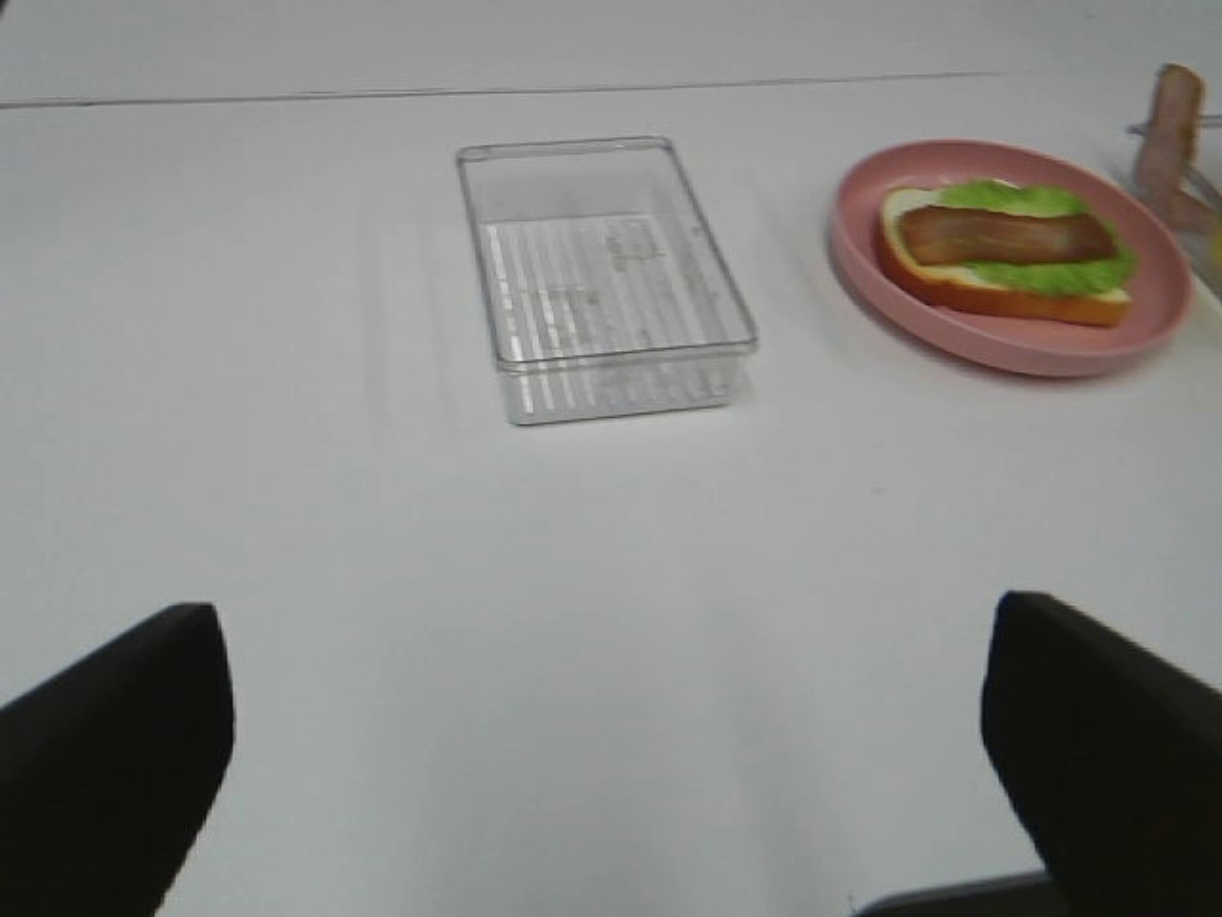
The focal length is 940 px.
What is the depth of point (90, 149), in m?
0.61
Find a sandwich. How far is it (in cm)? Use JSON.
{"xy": [986, 247], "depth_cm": 55.2}
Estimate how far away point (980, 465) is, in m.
0.48
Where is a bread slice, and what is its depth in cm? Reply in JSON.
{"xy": [940, 285], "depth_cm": 54.3}
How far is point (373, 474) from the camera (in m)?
0.45
